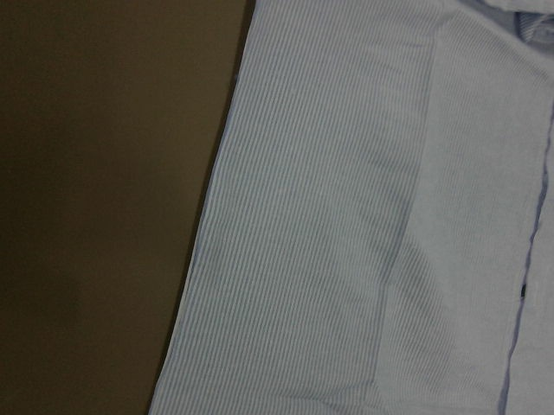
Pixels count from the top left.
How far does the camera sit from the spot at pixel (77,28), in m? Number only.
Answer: 0.195
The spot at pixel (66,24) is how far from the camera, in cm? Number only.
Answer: 19.3
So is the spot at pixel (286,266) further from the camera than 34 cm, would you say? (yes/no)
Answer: no
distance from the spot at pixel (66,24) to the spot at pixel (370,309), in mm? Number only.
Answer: 235
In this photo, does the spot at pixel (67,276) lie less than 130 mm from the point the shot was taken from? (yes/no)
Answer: no
